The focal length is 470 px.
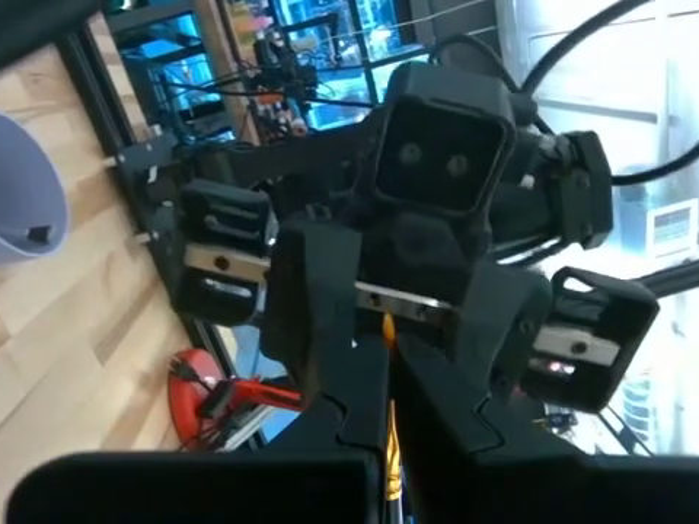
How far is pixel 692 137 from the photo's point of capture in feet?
8.534

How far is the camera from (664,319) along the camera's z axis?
322.7 cm

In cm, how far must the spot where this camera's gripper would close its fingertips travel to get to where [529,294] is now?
7.5

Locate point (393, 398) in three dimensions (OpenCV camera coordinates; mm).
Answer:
(9, 26, 91)

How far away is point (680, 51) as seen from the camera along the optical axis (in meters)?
2.520

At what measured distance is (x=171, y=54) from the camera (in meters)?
2.575

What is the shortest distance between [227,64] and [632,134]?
269.5 cm

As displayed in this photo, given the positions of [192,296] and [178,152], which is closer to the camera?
[192,296]

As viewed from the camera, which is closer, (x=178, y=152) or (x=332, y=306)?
(x=332, y=306)

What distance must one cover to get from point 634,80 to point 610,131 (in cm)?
42.2

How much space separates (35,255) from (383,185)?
181mm

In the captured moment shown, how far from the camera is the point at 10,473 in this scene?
341 millimetres

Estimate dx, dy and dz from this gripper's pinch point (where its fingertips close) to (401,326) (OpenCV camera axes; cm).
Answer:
(0.9, 0.5, 7.7)

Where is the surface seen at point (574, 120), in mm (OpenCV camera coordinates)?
(1778, -1122, 3701)

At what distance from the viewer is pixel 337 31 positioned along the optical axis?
331.9 cm

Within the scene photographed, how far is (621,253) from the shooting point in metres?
2.944

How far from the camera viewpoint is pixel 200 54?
2.632 metres

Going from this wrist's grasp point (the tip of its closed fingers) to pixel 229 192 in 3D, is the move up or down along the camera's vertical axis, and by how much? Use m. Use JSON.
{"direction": "up", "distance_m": 0.046}

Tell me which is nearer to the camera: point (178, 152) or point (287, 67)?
point (178, 152)

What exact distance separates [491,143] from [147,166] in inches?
23.34

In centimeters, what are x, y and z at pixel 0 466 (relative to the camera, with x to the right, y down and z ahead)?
(-24.9, 14.6, 33.5)

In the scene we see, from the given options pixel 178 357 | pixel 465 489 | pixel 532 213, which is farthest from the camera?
pixel 178 357

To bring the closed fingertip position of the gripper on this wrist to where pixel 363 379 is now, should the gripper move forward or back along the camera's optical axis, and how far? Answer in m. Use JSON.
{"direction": "back", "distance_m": 0.030}

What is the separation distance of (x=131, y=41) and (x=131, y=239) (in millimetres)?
2140

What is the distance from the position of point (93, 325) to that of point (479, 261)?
454 millimetres

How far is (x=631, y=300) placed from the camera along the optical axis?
0.173 metres

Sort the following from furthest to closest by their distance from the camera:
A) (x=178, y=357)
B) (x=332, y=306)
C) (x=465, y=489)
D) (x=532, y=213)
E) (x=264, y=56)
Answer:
(x=264, y=56) > (x=178, y=357) > (x=532, y=213) > (x=332, y=306) > (x=465, y=489)
